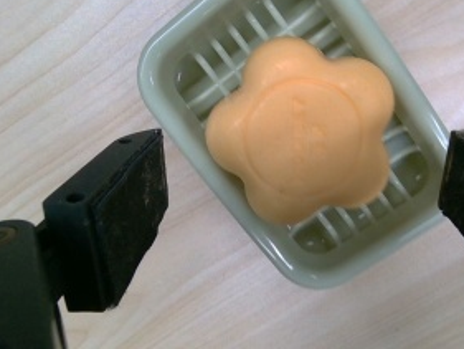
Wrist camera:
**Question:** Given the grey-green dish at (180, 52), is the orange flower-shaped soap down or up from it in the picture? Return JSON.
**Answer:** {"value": "down"}

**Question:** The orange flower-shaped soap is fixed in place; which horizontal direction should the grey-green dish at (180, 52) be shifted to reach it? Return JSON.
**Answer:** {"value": "right"}

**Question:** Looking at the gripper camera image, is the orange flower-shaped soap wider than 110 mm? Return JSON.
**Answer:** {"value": false}

